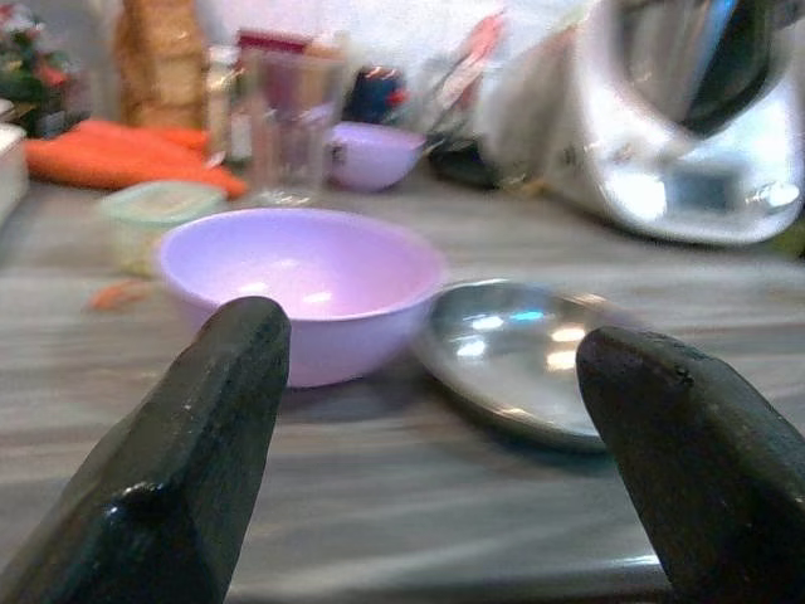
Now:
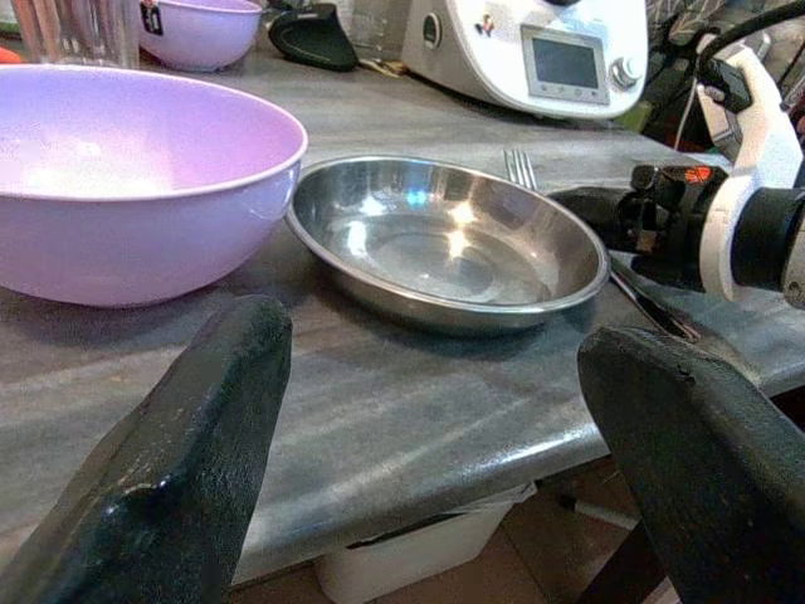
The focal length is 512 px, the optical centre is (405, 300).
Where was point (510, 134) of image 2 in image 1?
[639, 256]
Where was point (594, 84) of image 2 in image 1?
[736, 209]
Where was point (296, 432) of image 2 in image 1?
[398, 504]
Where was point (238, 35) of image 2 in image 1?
[399, 166]
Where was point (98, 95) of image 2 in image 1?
[295, 228]
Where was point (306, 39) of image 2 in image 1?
[456, 164]
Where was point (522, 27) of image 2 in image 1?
[661, 155]
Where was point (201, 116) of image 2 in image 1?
[363, 246]
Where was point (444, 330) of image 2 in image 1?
[533, 441]
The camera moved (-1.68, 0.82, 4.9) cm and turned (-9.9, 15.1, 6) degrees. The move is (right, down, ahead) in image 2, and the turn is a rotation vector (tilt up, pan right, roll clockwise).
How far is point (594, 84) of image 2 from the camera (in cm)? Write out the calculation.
Same point in image 1: (736, 209)
Lens distortion: small
Without the rotation = (736, 209) rotated by (9.9, -15.1, -6) degrees = (566, 105)
Parallax in x = 566 − 594 = -28 px
Pixels from centre = 566 − 405 = 161 px
Depth = (focal length × move right − pixels from centre × move ahead) / parallax = (512 × (-1.68) − 161 × 4.9) / (-28) = (-860.16 − 788.9) / (-28) = -1649.06 / (-28) = 58.9 cm
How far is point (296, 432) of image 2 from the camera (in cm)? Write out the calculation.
Same point in image 1: (398, 504)
Lens distortion: small
Without the rotation = (398, 504) rotated by (9.9, -15.1, -6) degrees = (280, 418)
Parallax in x = 280 − 296 = -16 px
Pixels from centre = 280 − 405 = -125 px
Depth = (focal length × move right − pixels from centre × move ahead) / parallax = (512 × (-1.68) − (-125) × 4.9) / (-16) = (-860.16 − (-612.5)) / (-16) = -247.66 / (-16) = 15.5 cm
